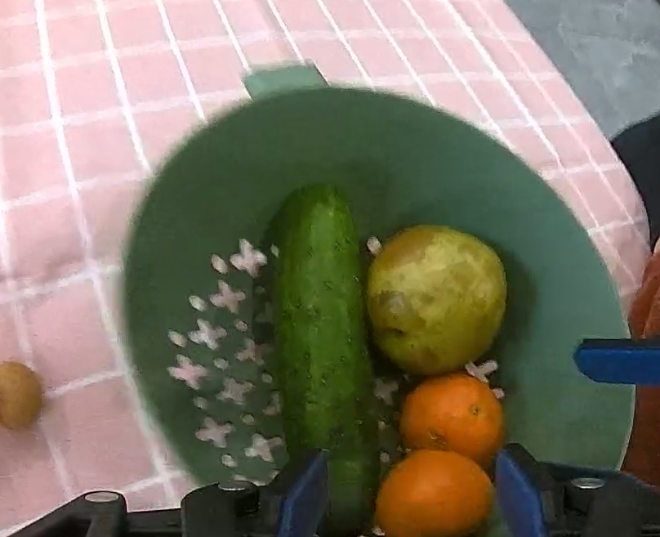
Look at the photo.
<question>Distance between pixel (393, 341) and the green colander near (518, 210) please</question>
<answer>8.6 cm</answer>
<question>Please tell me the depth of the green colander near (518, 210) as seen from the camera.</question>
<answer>27.1 cm</answer>
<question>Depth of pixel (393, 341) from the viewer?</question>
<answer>24.8 cm</answer>
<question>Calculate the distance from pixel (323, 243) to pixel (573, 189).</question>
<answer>22.5 cm</answer>
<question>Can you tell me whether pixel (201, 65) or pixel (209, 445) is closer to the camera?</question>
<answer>pixel (209, 445)</answer>
